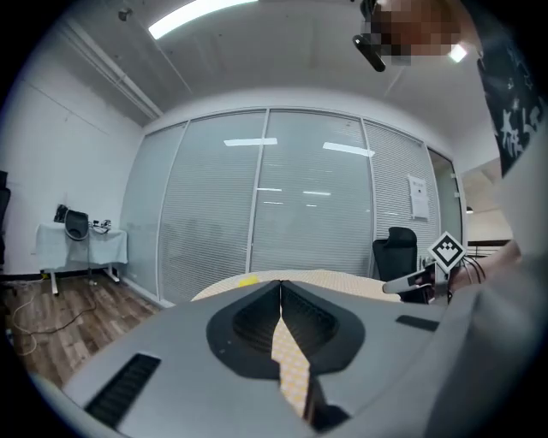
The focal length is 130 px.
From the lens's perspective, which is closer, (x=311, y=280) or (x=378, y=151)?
(x=311, y=280)

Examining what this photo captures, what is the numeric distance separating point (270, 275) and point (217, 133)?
1.50 metres

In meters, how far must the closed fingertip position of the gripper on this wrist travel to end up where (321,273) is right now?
0.85

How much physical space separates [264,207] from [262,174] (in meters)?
0.31

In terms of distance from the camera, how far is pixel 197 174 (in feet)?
3.81

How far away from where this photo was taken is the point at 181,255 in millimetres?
1079

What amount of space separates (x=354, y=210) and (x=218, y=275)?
1.31m

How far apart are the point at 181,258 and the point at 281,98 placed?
2.06m

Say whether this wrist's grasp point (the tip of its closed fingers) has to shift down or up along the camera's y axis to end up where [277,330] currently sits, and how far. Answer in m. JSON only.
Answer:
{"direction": "down", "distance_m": 0.254}

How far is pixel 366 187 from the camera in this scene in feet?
3.38

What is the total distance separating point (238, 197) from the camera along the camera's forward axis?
1.10 metres

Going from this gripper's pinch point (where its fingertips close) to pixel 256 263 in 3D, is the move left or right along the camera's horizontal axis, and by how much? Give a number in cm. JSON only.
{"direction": "left", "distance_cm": 16.8}

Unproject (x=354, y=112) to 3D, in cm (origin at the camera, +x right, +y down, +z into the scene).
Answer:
(92.4, -124.1, 111.5)

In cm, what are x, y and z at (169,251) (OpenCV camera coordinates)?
(-109.8, 34.6, 109.1)

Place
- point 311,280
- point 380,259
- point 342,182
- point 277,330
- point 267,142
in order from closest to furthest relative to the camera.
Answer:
1. point 277,330
2. point 311,280
3. point 380,259
4. point 342,182
5. point 267,142

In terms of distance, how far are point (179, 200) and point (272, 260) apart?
1.10m

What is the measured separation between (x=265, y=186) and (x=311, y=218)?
0.47m

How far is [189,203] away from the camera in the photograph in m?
1.13

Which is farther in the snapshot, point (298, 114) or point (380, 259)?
point (298, 114)

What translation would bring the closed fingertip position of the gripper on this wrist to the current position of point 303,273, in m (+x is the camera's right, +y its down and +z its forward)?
(0.182, 0.322, 0.723)

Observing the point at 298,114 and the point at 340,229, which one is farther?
the point at 298,114

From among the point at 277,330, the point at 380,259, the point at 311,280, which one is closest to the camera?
the point at 277,330

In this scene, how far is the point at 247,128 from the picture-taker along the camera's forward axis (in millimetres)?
1189

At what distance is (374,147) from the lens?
3.489 feet

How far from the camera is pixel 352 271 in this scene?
3.171 feet

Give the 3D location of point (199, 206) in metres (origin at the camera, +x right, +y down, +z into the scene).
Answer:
(-0.726, -0.113, 1.121)

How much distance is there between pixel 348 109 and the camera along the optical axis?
1.13m
